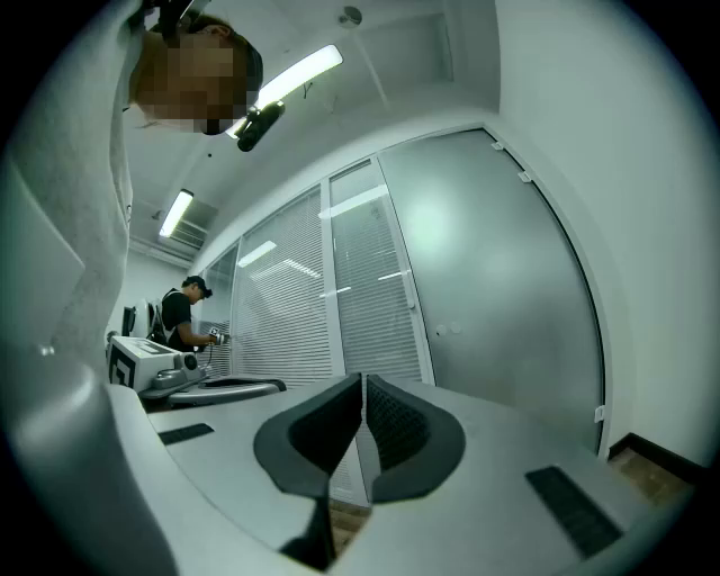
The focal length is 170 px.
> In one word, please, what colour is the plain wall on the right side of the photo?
White
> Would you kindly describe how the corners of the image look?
Dark, with a round fisheye vignette.
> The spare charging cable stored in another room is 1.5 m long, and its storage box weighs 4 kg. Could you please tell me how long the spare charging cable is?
The spare charging cable is 1.5 m long.
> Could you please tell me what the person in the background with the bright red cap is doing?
The cap is black; they're handling a device.
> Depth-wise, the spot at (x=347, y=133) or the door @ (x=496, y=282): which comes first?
door @ (x=496, y=282)
